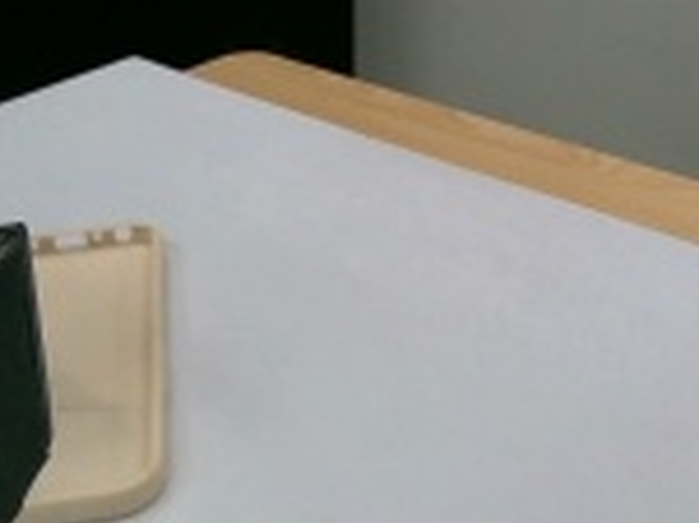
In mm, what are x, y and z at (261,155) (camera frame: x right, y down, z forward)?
(-45, -57, 532)

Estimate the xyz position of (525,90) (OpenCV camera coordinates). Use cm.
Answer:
(31.2, -30.2, 173.4)

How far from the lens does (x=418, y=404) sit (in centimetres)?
35.4

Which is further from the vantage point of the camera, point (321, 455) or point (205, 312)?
point (205, 312)

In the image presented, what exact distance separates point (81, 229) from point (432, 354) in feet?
0.61

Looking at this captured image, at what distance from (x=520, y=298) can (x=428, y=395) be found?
0.07m

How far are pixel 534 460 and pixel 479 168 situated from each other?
24.8 cm

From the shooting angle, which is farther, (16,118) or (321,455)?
(16,118)

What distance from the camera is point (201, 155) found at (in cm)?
53.5

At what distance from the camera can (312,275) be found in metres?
0.43

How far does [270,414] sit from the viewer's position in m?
0.36

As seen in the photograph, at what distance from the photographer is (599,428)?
1.114 ft

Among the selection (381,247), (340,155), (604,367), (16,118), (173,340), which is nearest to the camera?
(604,367)

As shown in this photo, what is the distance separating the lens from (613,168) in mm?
543

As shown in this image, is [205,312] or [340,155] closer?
[205,312]

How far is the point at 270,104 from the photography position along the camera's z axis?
23.38 inches

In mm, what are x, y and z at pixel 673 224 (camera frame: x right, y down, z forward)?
(162, -19, 489)

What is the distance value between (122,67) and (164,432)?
14.53 inches

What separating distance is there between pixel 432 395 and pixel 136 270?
15.4 cm

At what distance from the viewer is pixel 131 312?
414 mm

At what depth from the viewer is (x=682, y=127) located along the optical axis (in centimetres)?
156.9

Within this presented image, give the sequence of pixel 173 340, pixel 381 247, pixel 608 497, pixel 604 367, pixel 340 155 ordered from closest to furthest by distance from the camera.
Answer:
pixel 608 497 < pixel 604 367 < pixel 173 340 < pixel 381 247 < pixel 340 155

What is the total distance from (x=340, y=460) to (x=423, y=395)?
4.2 centimetres
